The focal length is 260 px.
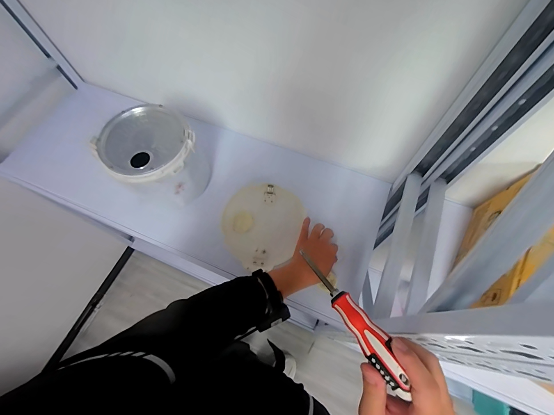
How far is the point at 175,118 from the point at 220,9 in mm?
894

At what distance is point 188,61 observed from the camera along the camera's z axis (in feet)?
4.053

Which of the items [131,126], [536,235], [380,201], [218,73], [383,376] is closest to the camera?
[536,235]

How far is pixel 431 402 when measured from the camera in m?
0.229

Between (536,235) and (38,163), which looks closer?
(536,235)

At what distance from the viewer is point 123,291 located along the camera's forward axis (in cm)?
175.7

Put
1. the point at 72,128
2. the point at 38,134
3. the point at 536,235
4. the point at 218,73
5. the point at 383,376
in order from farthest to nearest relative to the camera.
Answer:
1. the point at 218,73
2. the point at 72,128
3. the point at 38,134
4. the point at 383,376
5. the point at 536,235

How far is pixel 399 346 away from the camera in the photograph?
25.8 cm

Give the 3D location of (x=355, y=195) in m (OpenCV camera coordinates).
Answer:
(0.216, -0.033, 0.723)

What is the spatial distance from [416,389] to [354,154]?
0.667 metres

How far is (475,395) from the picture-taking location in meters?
1.179

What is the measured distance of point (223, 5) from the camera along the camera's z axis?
1.143 m

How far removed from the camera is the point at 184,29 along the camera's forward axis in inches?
44.93

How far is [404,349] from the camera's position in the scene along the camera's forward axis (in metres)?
0.255

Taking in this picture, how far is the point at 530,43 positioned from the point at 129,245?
1885 mm

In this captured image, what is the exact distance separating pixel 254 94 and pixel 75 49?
849mm

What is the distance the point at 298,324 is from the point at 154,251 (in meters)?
1.063

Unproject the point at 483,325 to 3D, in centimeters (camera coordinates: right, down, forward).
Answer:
(15.6, 8.9, 19.8)

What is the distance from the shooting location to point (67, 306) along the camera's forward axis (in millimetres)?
1425

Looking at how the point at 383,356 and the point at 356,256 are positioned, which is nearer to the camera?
the point at 383,356

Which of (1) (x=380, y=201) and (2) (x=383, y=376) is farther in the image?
(1) (x=380, y=201)

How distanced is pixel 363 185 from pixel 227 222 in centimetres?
38.2

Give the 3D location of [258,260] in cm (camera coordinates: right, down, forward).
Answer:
(-4.4, 12.4, 61.6)
